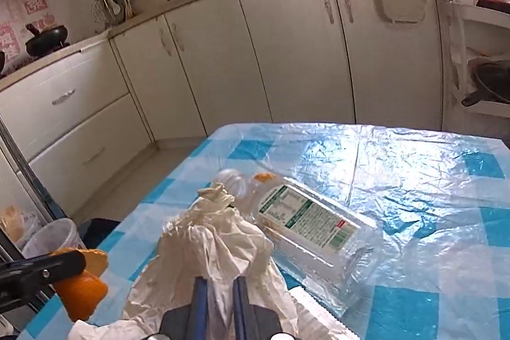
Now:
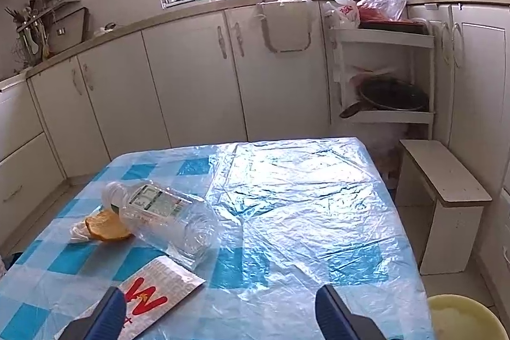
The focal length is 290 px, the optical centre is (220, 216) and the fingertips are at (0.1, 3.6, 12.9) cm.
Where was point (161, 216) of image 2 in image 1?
[314, 244]
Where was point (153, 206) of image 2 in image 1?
[299, 224]
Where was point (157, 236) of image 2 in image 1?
[292, 259]
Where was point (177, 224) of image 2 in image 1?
[338, 259]
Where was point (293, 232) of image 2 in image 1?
[461, 273]
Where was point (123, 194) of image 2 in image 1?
[244, 194]
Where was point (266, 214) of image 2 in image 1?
[427, 237]
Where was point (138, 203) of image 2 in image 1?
[274, 213]
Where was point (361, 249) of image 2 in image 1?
out of view
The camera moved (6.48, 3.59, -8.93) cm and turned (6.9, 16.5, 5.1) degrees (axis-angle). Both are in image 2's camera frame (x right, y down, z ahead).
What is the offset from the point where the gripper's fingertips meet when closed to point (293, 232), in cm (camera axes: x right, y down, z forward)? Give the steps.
In image 1: (461, 273)
Lens distortion: too large to triangulate
Depth ~ 29.7 cm
Right of the camera = (x - centre x) * depth / focal length = (293 - 220) * 29.7 / 290 = 7.5 cm
Down from the camera = (y - centre y) * depth / focal length = (232 - 216) * 29.7 / 290 = 1.6 cm
Offset = (right, down, depth) - fingertips = (7.5, 1.6, 29.7) - (0.1, 3.6, 12.9) = (7.4, -2.0, 16.8) cm
Between the fingers? no
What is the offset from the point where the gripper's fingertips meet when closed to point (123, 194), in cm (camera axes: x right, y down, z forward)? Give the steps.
In image 1: (244, 194)
Lens distortion: too large to triangulate
Depth ~ 32.1 cm
Right of the camera ~ -11.2 cm
Down from the camera ~ -2.5 cm
Offset = (right, down, depth) - fingertips = (-11.2, -2.5, 32.1) - (0.1, 3.6, 12.9) = (-11.3, -6.1, 19.2) cm
Between the fingers? no
